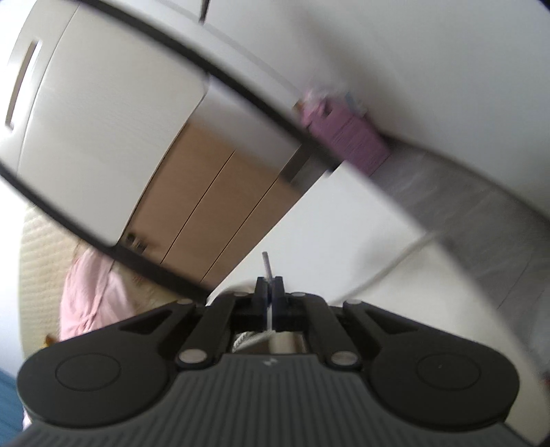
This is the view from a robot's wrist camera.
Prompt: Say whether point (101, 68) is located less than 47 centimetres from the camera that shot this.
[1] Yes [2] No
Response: 1

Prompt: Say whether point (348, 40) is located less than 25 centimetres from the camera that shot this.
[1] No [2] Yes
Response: 1

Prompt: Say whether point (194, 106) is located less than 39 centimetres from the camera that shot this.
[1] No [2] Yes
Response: 2

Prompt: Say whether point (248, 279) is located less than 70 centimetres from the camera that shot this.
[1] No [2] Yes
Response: 2

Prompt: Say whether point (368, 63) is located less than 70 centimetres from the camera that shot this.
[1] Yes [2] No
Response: 1

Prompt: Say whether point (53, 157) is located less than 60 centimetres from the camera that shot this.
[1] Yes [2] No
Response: 1

